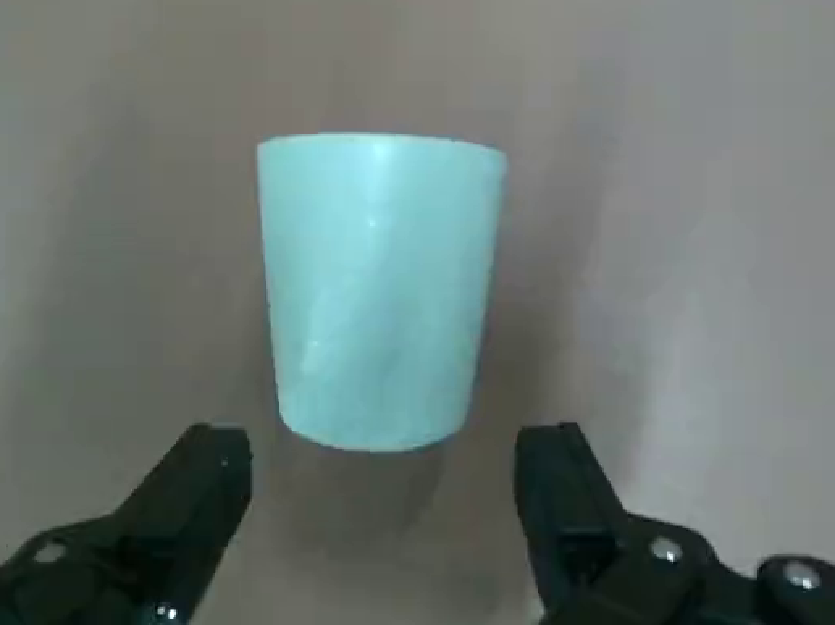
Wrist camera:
distance from camera to the pale grey-green tapered plastic cup	15.8 cm
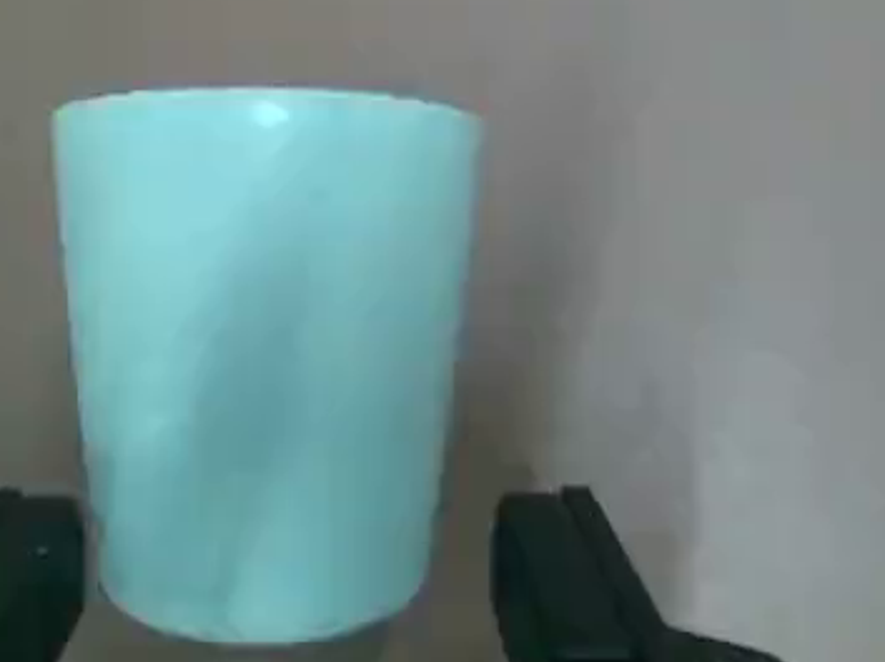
distance from camera to the pale grey-green tapered plastic cup	14.0 cm
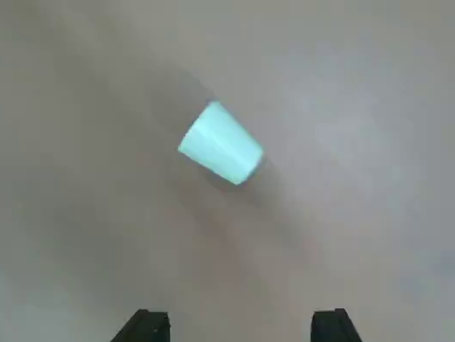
distance from camera to the pale grey-green tapered plastic cup	37.3 cm
